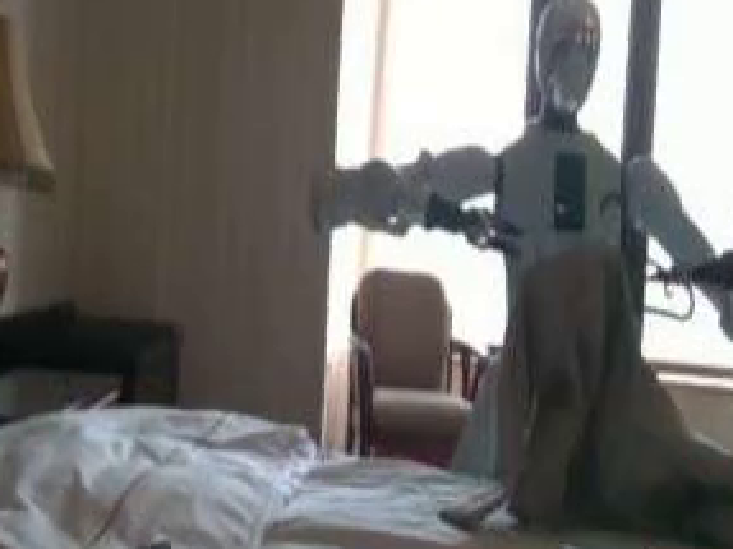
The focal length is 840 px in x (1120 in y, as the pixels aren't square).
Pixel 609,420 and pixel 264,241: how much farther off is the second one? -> 2.1 metres
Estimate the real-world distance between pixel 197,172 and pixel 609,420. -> 2.5 metres
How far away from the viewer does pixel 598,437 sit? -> 1.5 metres
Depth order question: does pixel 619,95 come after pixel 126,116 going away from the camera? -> yes
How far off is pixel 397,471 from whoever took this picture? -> 1.7 metres
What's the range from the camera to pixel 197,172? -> 3.6 metres
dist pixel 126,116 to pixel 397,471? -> 2.3 metres
